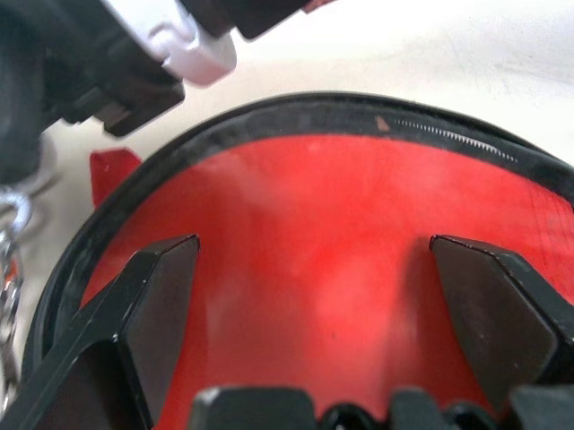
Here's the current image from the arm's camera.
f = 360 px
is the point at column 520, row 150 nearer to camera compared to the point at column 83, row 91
no

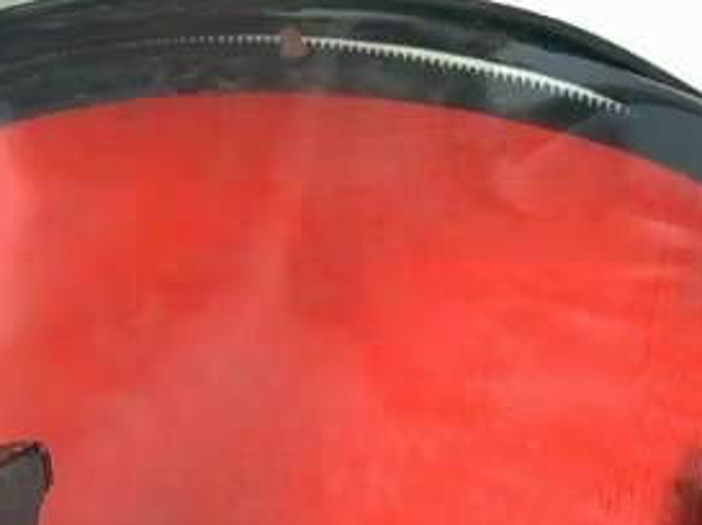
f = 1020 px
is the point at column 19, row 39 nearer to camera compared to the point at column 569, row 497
no

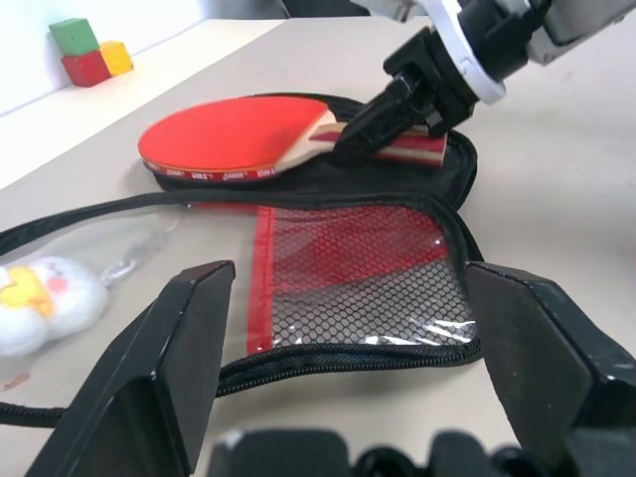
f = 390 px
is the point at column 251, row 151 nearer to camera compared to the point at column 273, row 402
no

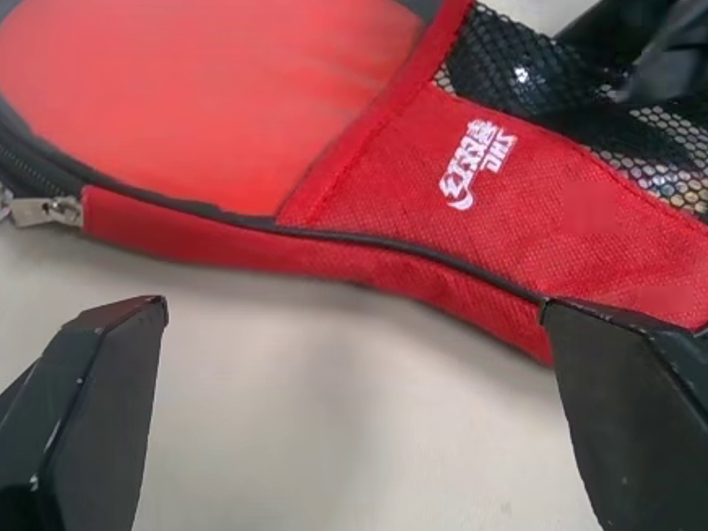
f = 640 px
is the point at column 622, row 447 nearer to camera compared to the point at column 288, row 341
yes

